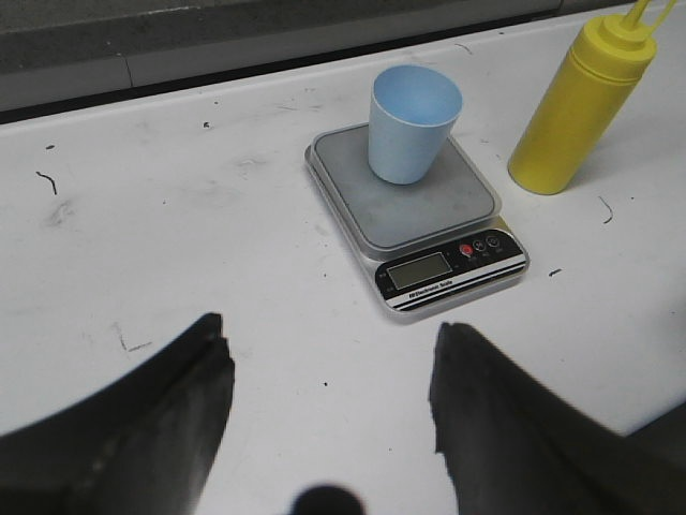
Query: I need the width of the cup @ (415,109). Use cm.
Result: 6.8 cm
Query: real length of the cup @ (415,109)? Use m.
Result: 0.100 m
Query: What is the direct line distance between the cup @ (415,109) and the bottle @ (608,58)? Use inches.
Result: 6.1 in
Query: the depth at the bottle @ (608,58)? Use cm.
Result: 42.3 cm
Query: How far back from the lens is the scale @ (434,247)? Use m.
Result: 0.462 m
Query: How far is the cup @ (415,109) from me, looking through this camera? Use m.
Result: 0.460 m
